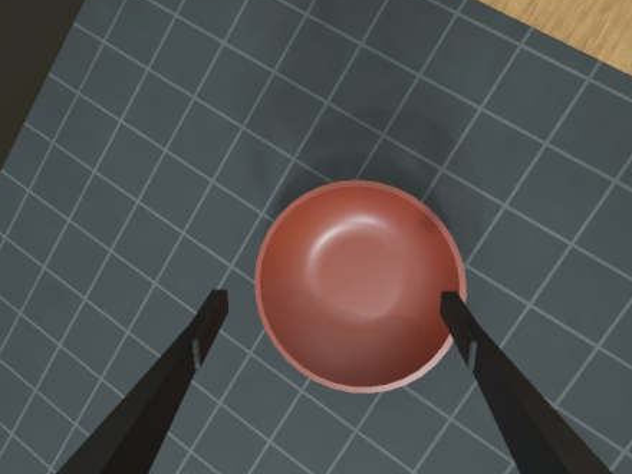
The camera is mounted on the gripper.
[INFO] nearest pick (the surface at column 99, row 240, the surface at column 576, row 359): the surface at column 576, row 359
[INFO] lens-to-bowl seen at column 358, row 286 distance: 219 millimeters
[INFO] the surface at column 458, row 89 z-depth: 201 millimeters
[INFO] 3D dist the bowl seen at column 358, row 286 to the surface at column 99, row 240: 175 millimeters
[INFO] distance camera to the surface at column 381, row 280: 215 millimeters
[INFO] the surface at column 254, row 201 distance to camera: 234 millimeters
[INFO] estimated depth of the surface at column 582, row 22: 960 millimeters
